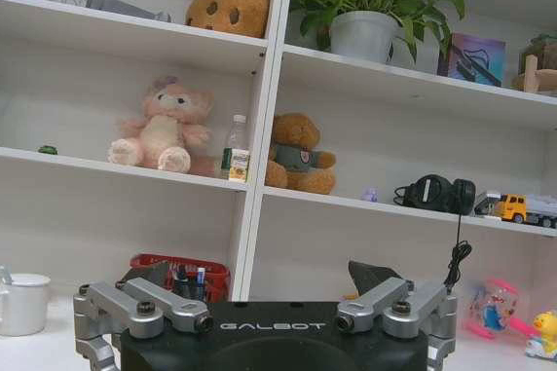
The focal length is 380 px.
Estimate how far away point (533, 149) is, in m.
1.22
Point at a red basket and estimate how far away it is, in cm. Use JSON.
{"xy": [183, 280], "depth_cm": 82.6}
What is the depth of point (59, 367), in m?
0.59
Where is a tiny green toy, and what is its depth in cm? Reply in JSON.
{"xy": [48, 149], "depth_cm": 89.8}
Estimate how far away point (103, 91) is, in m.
1.07
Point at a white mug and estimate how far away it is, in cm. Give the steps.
Location: (16, 303)
Edges: (15, 335), (21, 273)
Size in the image = √((21 − 15)² + (335 − 273)²) = 62 px
Actual size ≈ 11.0 cm
Depth = focal length × actual size ÷ size in the image = 380 × 11.0 ÷ 62 = 67.4 cm
